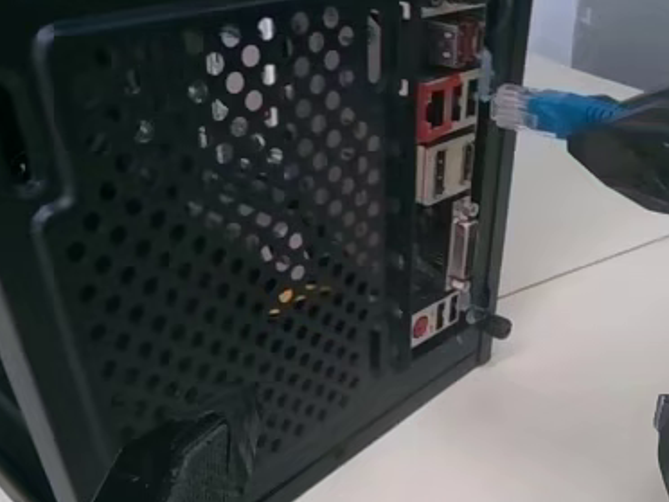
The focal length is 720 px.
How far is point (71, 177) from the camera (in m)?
0.148
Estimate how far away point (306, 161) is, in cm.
19.5
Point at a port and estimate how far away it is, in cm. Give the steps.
Pixel: (445, 164)
Edge pixels: (446, 141), (446, 197)
Size in the image = 197 − 141 = 56 px
Actual size ≈ 2.0 cm
Distance from the camera = focal length × actual size ÷ size in the image = 720 × 2.0 ÷ 56 = 25.7 cm
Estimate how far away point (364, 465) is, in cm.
27.3
